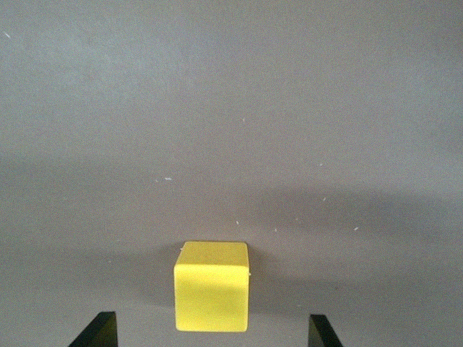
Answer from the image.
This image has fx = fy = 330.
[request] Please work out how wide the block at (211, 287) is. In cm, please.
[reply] approx. 5.0 centimeters
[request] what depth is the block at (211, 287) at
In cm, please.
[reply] approx. 21.7 centimeters
